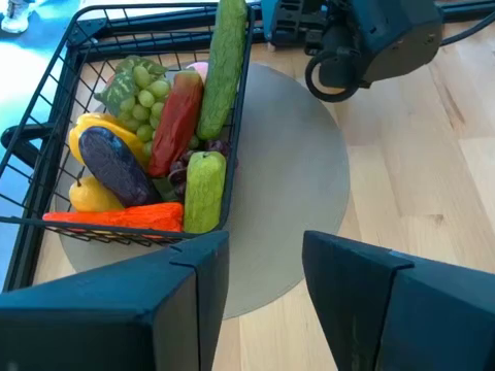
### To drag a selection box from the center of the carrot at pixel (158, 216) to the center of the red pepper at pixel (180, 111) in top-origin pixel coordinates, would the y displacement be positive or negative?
Negative

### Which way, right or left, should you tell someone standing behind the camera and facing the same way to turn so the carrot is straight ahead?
Left

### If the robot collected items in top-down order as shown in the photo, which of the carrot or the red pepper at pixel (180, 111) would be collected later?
The carrot

